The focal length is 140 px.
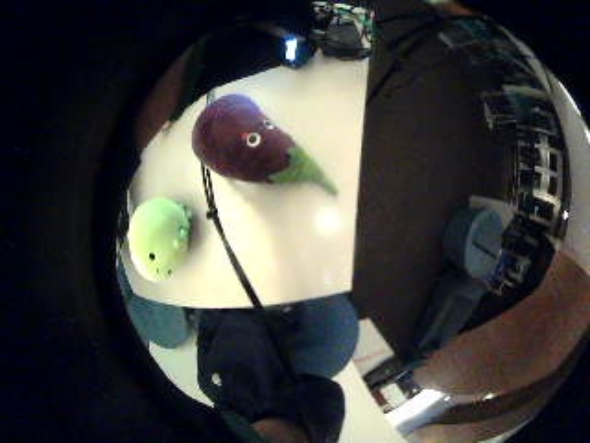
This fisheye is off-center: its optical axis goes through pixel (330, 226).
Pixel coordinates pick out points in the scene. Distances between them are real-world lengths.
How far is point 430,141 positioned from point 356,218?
26.0 cm

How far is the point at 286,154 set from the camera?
0.104 meters

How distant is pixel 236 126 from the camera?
67mm

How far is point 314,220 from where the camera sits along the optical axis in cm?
18.4

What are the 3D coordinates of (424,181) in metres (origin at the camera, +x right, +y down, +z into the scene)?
(0.202, -0.095, 0.252)

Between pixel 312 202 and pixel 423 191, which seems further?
pixel 423 191

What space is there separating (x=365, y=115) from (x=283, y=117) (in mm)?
134

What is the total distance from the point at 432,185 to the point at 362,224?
8.16 inches

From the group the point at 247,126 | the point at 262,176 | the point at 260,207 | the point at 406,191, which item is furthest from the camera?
the point at 406,191

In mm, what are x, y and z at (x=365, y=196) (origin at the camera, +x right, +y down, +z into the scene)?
(57, -47, 214)

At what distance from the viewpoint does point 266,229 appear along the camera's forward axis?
172mm

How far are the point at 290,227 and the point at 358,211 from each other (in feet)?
0.347

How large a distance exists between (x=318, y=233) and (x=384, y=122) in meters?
0.223

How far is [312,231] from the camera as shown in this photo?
0.607 ft

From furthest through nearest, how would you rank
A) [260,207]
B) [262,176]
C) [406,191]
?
1. [406,191]
2. [260,207]
3. [262,176]

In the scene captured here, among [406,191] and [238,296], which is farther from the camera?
[406,191]

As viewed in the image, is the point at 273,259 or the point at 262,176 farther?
the point at 273,259

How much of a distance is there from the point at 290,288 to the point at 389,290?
205 millimetres

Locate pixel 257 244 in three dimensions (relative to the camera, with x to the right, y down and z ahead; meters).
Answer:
(-0.097, 0.024, 0.172)

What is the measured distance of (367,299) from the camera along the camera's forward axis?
255 millimetres

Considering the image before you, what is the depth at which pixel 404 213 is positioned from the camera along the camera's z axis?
241 millimetres

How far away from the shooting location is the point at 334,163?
0.603 feet

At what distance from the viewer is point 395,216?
235 millimetres
